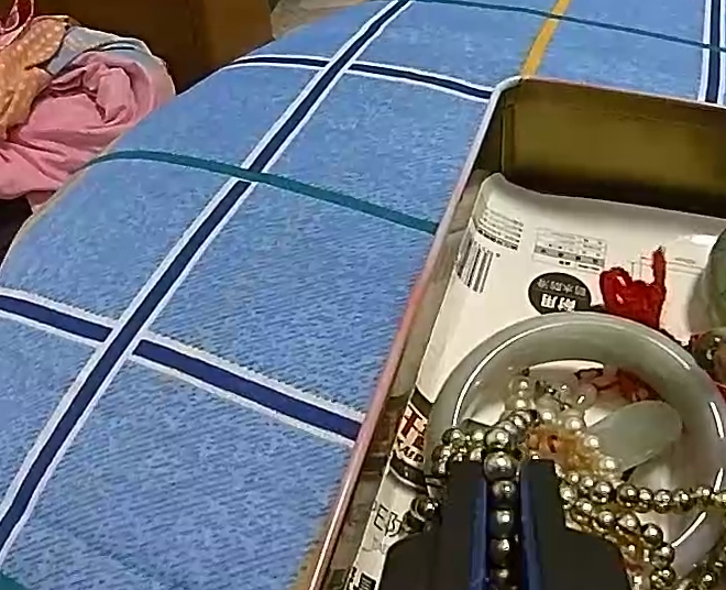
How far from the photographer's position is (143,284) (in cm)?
20.1

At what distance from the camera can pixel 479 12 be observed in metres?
0.306

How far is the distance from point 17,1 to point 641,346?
1114 millimetres

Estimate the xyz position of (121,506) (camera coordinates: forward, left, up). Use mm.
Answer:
(151, 60, -50)

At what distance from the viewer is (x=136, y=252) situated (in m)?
0.211

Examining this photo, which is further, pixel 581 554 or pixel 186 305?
pixel 186 305

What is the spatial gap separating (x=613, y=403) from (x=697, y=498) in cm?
3.7

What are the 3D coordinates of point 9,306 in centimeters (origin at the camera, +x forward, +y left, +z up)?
(20.3, 11.8, -0.3)

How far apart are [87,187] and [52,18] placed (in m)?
0.991

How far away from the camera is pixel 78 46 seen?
3.269 feet

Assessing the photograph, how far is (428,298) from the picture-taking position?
5.93 inches

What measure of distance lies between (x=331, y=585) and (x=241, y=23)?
4.112 ft

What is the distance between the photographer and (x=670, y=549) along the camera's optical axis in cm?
11.3

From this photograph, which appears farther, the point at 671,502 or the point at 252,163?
the point at 252,163

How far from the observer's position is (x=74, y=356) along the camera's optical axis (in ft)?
0.605

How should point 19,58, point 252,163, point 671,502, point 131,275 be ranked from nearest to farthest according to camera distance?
point 671,502 → point 131,275 → point 252,163 → point 19,58

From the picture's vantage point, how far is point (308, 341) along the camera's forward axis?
0.183 m
